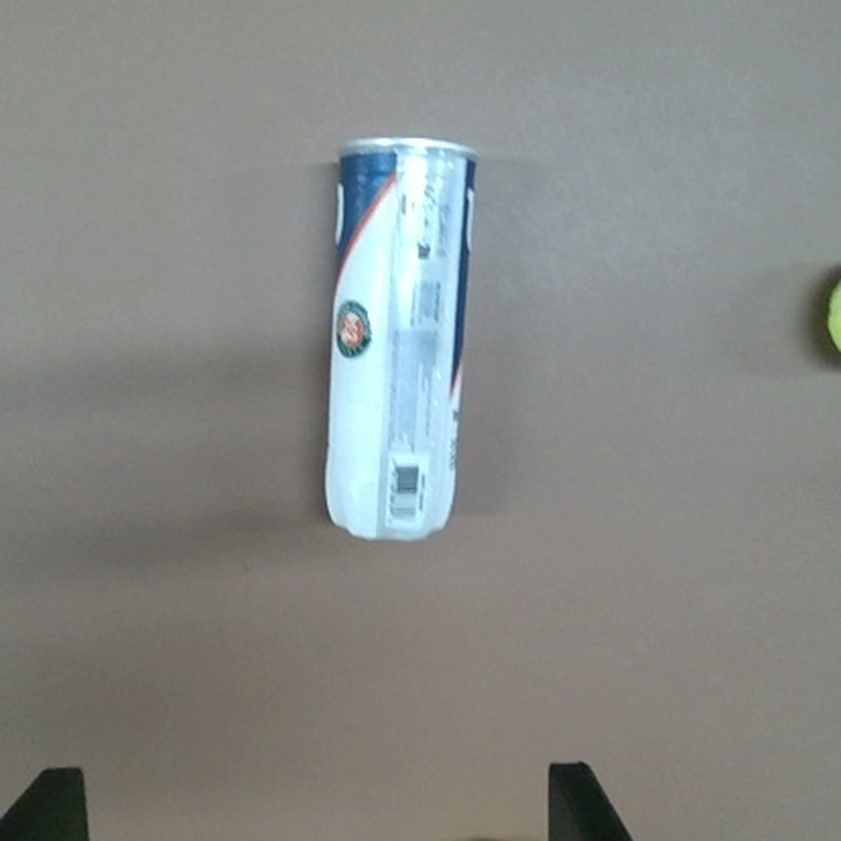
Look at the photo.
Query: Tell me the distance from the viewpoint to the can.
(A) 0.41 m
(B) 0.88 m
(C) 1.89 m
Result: A
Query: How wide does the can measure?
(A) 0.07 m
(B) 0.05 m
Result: A
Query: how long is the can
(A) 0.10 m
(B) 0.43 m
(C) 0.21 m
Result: C
